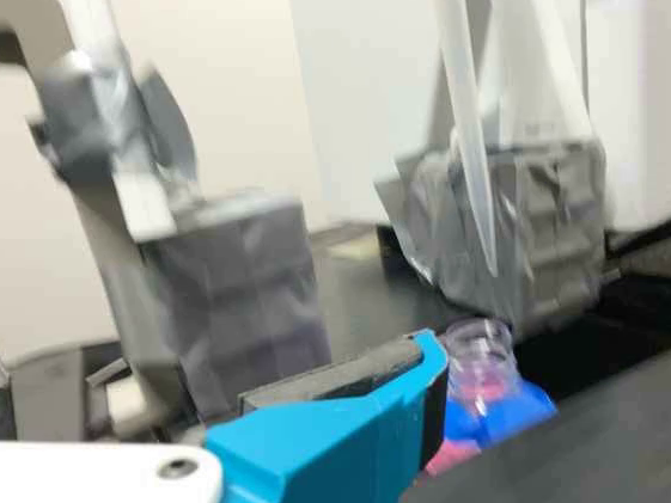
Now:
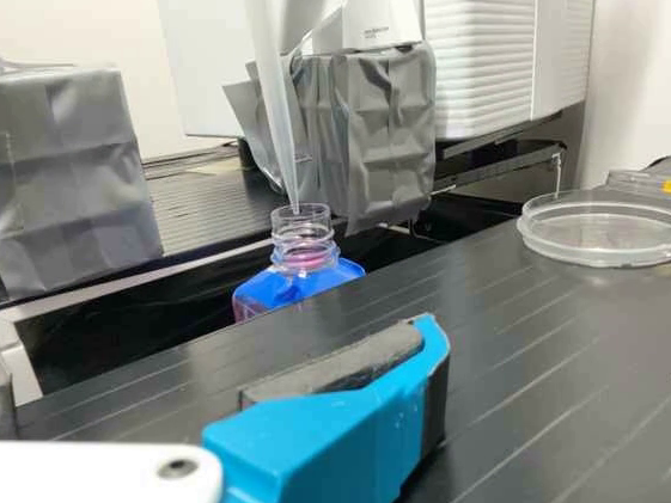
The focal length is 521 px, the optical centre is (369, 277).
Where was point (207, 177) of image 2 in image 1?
[348, 259]
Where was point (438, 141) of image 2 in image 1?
[607, 231]
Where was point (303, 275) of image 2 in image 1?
[481, 404]
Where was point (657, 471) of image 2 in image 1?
out of view
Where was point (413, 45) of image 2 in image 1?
[583, 144]
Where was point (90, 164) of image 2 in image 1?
[273, 288]
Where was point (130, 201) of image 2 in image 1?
[305, 319]
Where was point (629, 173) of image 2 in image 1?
out of view
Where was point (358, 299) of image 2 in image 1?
[558, 447]
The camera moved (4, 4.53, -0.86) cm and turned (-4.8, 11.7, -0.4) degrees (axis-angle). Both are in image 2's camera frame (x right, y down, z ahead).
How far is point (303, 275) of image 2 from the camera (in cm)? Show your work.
Same point in image 1: (481, 404)
Lens distortion: small
Corrected for the turn = (481, 404) rotated by (4.8, -11.7, 0.4) degrees = (371, 357)
Disparity in y = 357 - 275 = 82 px
Pixels from centre = 357 - 277 = 80 px
Depth = (focal length * move down - pixels from centre * move ahead) / disparity = (521 * 4.53 - 80 * (-0.86)) / 82 = (2360.13 - (-68.8)) / 82 = 2428.93 / 82 = 29.6 cm
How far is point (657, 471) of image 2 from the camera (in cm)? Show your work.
Same point in image 1: out of view, so can't triangulate
Depth by eye ~ 14.1 cm
